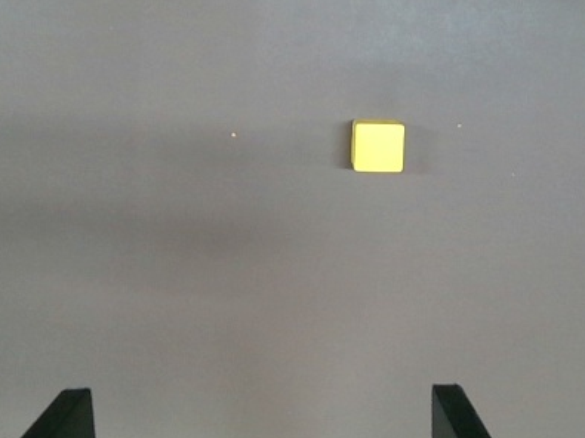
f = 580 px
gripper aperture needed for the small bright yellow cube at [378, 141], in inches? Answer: 2.1 inches.
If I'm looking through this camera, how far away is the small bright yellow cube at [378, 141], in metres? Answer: 0.583 metres.
